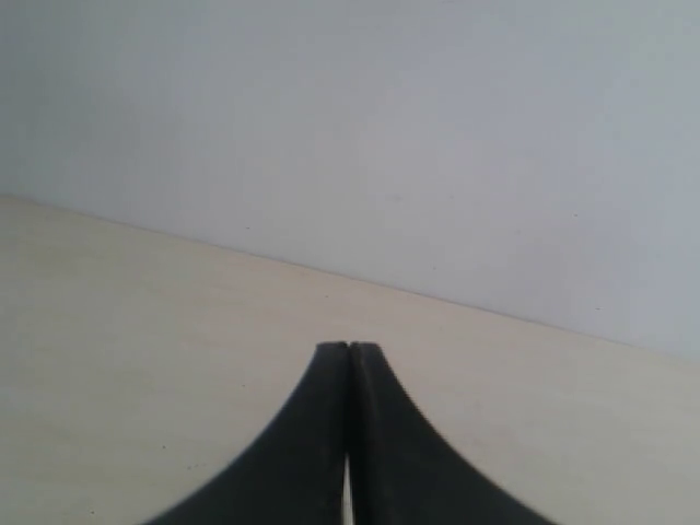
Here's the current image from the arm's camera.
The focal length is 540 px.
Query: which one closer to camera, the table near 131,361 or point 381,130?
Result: table near 131,361
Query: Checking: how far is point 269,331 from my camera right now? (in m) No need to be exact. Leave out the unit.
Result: 0.55
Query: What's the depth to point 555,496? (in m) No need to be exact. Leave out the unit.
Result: 0.45
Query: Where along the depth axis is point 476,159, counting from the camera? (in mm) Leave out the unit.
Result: 676
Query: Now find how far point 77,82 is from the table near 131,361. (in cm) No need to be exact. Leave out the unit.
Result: 34
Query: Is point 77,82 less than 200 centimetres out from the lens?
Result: yes
